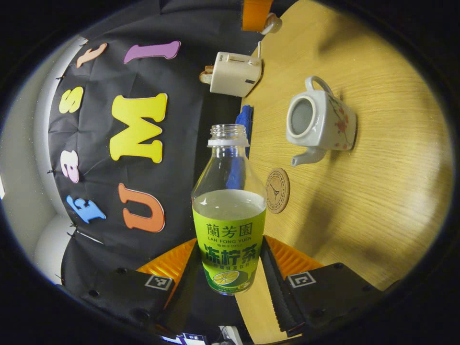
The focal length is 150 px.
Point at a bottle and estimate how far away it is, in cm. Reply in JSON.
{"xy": [229, 193], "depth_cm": 10.1}
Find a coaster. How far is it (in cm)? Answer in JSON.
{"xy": [278, 181], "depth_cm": 27.7}
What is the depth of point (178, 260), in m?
0.091
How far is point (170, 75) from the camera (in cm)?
53.5
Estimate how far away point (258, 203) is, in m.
0.103
